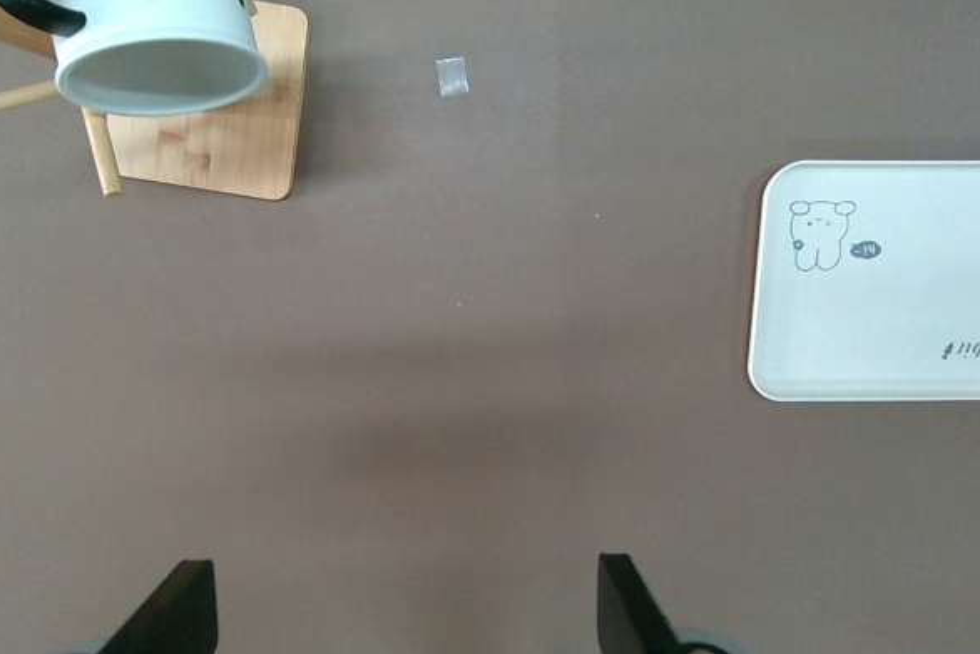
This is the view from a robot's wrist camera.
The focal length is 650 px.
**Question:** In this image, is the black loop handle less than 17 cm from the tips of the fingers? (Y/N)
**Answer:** N

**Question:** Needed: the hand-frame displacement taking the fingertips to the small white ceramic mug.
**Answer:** Left by 11.9 cm, up by 18.5 cm, forward by 12.0 cm

